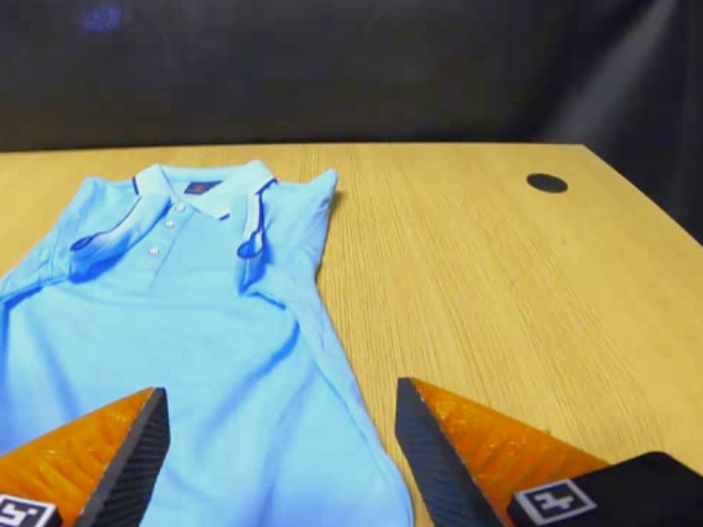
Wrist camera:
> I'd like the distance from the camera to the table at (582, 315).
0.350 m
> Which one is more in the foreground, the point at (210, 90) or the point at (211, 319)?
The point at (211, 319)
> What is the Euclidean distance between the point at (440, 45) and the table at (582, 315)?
0.457 m
